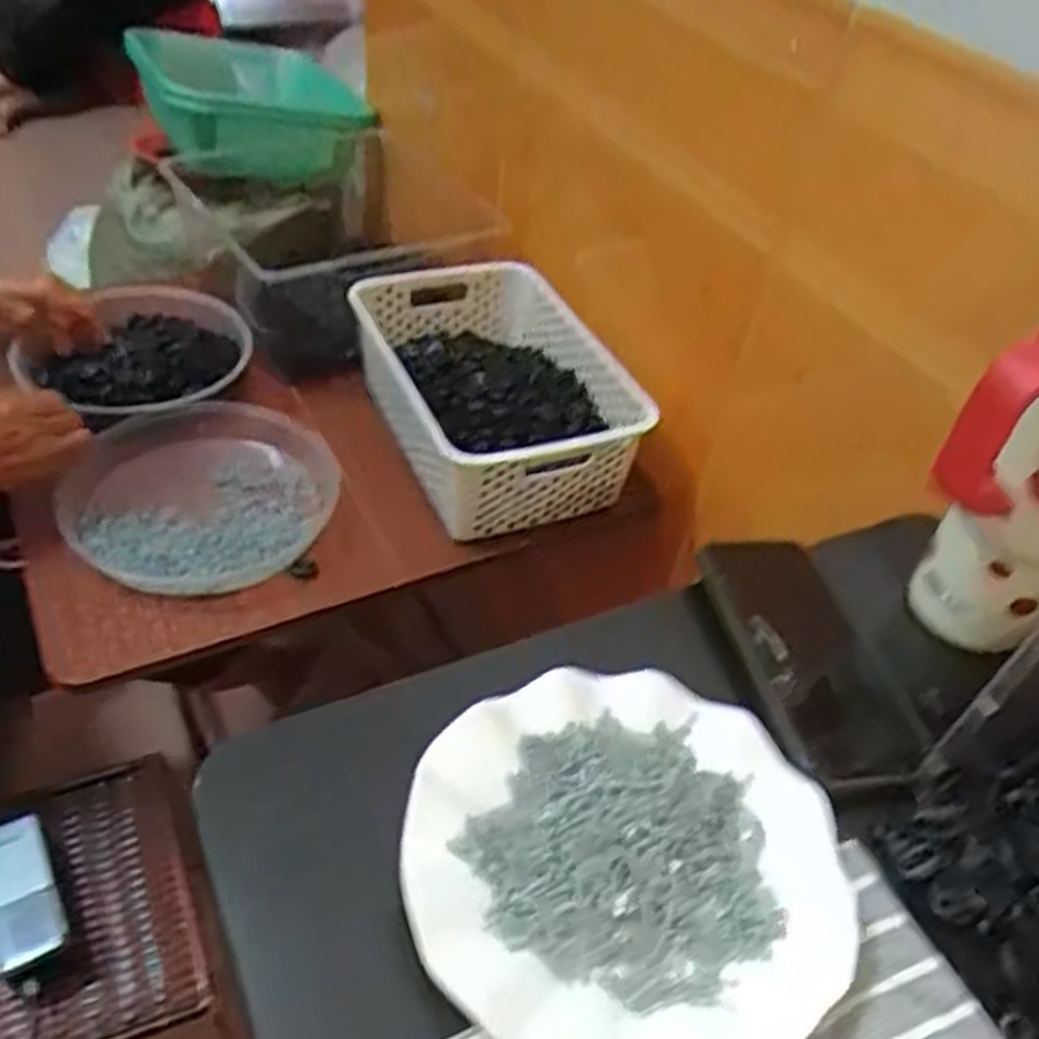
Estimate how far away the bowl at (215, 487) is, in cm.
83.5
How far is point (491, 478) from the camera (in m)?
0.87
